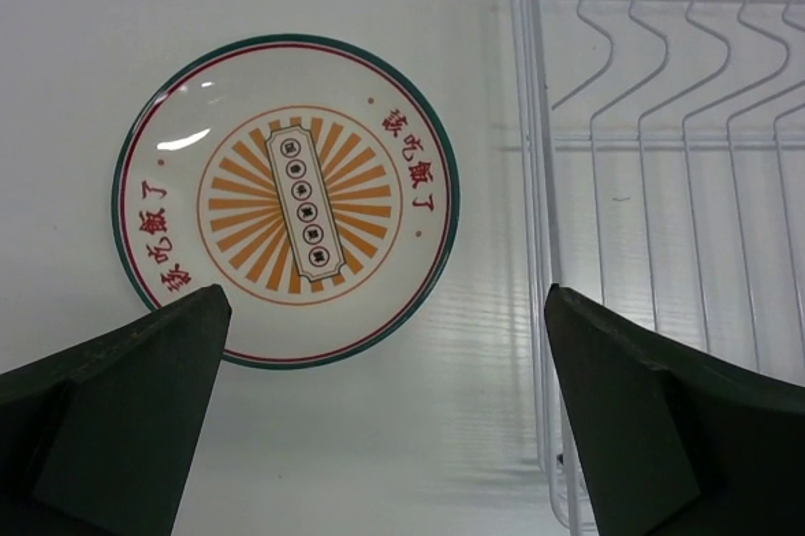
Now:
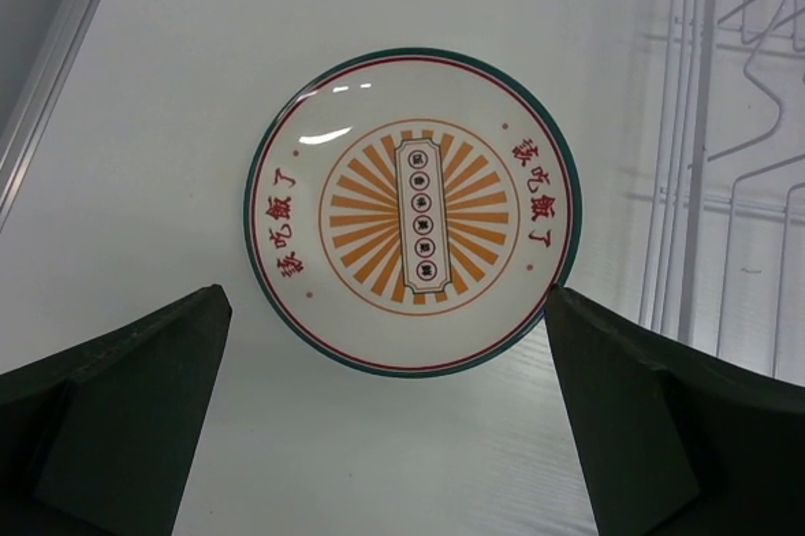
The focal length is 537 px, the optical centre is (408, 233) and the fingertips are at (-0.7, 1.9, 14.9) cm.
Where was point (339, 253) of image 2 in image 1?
[227, 256]
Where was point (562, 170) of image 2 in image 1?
[432, 134]
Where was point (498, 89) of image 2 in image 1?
[358, 65]
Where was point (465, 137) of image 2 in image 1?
[334, 118]
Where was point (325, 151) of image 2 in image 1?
[193, 154]
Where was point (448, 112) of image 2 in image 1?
[313, 96]
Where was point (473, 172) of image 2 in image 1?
[348, 151]
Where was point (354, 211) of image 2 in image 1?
[234, 211]
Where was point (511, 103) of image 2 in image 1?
[373, 77]
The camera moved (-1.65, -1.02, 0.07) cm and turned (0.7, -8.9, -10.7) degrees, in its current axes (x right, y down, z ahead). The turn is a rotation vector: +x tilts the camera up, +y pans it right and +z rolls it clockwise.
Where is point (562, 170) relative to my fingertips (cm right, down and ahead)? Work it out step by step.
In image 1: (432, 134)
Lens distortion: small
Corrected for the turn = (432, 134) rotated by (-0.7, 8.9, 10.7) degrees = (534, 153)
Shift in x = 534 − 562 = -28 px
Pixels from centre = 534 − 408 = 126 px
Depth = (focal length × move right − pixels from centre × move ahead) / shift = (537 × (-1.65) − 126 × 0.07) / (-28) = (-886.05 − 8.82) / (-28) = -894.87 / (-28) = 32.0 cm
Right of the camera = (x − centre x) × depth / focal length = (562 − 408) × 32.0 / 537 = 9.2 cm
Down from the camera = (y − centre y) × depth / focal length = (170 − 233) × 32.0 / 537 = -3.8 cm
From the fingertips = (right, down, depth) − fingertips = (9.2, -3.8, 32.0) − (-0.7, 1.9, 14.9) = (9.9, -5.7, 17.1) cm
Between the fingers? no
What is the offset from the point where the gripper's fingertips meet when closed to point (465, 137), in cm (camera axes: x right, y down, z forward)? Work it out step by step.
In image 1: (334, 118)
Lens distortion: small
Corrected for the turn = (334, 118) rotated by (-0.7, 8.9, 10.7) degrees = (439, 122)
Shift in x = 439 − 465 = -26 px
Pixels from centre = 439 − 408 = 31 px
Depth = (focal length × move right − pixels from centre × move ahead) / shift = (537 × (-1.65) − 31 × 0.07) / (-26) = (-886.05 − 2.17) / (-26) = -888.22 / (-26) = 34.2 cm
Right of the camera = (x − centre x) × depth / focal length = (465 − 408) × 34.2 / 537 = 3.6 cm
Down from the camera = (y − centre y) × depth / focal length = (137 − 233) × 34.2 / 537 = -6.1 cm
From the fingertips = (right, down, depth) − fingertips = (3.6, -6.1, 34.2) − (-0.7, 1.9, 14.9) = (4.3, -8.0, 19.3) cm
Between the fingers? no
